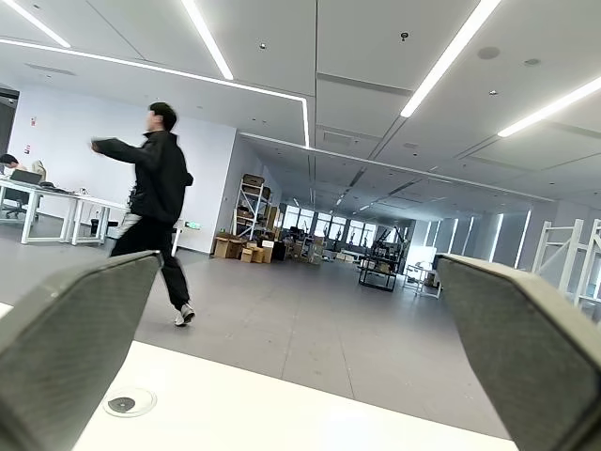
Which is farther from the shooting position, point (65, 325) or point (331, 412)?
point (331, 412)

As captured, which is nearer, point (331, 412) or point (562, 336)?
point (562, 336)

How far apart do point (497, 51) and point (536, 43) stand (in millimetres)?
242

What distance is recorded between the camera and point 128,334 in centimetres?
7.9

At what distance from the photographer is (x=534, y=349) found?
0.178 feet

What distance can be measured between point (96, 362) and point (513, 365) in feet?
0.30

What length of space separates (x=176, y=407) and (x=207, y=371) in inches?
3.69

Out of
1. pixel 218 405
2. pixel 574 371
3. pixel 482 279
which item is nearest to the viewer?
pixel 574 371

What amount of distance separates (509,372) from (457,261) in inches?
1.18

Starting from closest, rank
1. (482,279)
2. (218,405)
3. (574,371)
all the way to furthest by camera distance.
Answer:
(574,371)
(482,279)
(218,405)

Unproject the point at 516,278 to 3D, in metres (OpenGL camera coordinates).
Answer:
(0.046, -0.008, -0.061)

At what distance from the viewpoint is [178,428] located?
0.32m

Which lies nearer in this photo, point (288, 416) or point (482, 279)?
point (482, 279)

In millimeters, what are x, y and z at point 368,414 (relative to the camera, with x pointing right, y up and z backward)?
(101, -256, -422)

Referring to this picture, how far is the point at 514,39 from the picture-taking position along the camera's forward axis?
1.97 meters

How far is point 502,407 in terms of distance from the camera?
64 millimetres

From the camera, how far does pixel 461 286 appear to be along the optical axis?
0.08m

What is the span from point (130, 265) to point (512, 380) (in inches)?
3.76

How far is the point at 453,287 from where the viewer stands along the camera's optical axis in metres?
0.08

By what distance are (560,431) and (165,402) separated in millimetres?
405

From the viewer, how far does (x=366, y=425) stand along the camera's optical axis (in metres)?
0.40

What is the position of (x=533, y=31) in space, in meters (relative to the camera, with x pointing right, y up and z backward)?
(1.562, 1.402, -1.864)

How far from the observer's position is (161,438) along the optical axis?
29.8 cm
